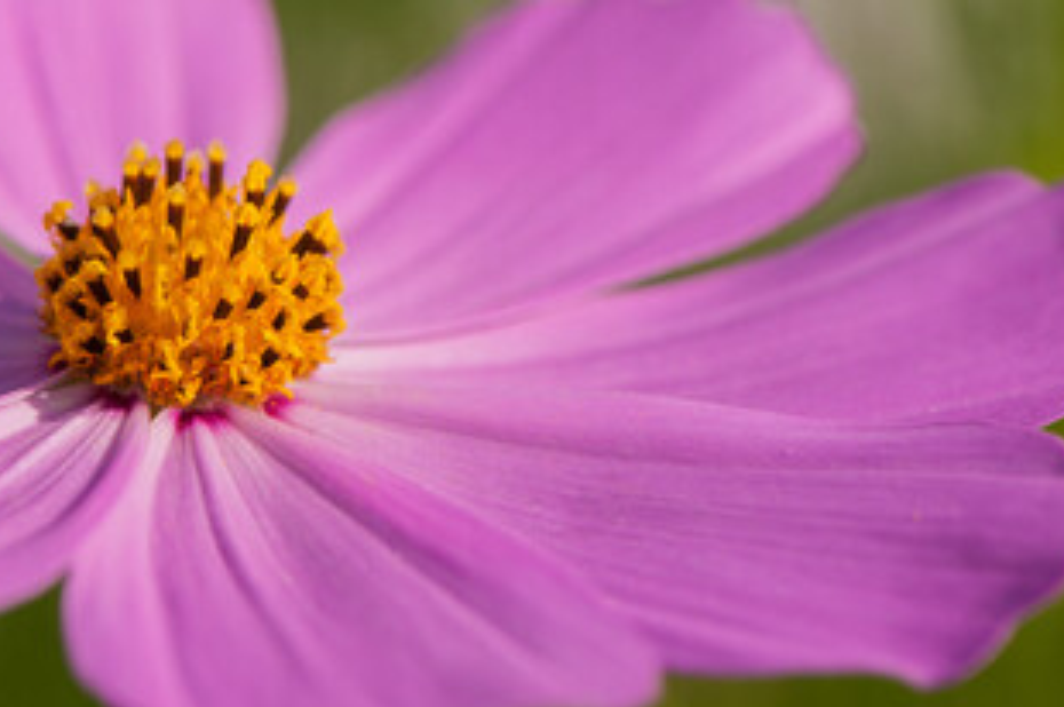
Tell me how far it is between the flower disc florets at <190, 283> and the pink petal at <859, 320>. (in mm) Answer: about 27 mm
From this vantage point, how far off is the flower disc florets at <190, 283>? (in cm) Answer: about 14.3 cm
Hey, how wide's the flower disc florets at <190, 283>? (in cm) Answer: about 1.2 cm
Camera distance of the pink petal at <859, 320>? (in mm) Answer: about 148 mm
